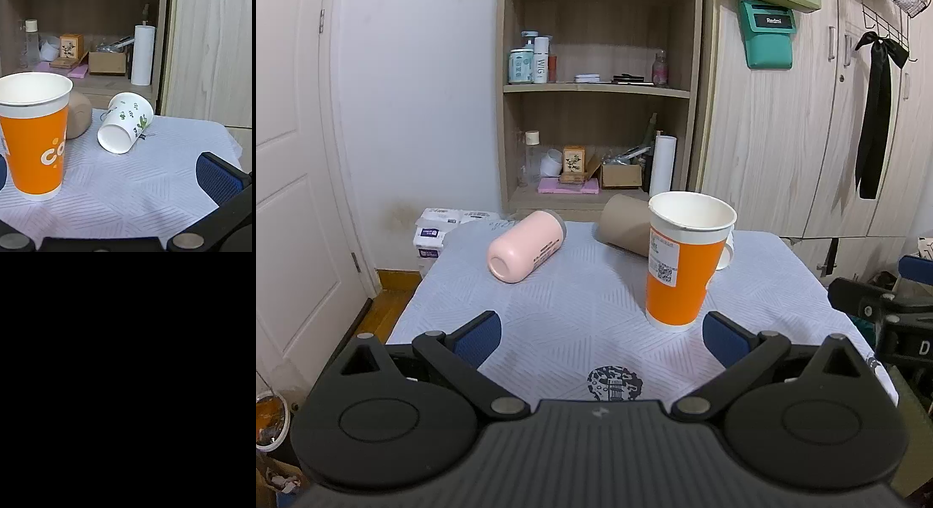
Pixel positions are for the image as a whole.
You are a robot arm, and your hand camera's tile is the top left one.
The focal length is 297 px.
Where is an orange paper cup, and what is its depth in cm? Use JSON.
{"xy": [35, 135], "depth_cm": 28.4}
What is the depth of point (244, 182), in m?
0.091
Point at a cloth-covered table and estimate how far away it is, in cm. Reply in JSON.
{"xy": [167, 163], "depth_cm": 40.3}
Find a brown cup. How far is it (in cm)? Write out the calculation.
Pixel: (79, 118)
Edges: (78, 137), (81, 93)
Span in pixels = √((81 - 78)² + (137 - 93)²) = 44 px
True span ≈ 6.8 cm
Depth = focal length · true span / span in pixels = 297 · 6.8 / 44 = 45.9 cm
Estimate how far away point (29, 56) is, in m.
1.001
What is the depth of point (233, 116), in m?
0.747
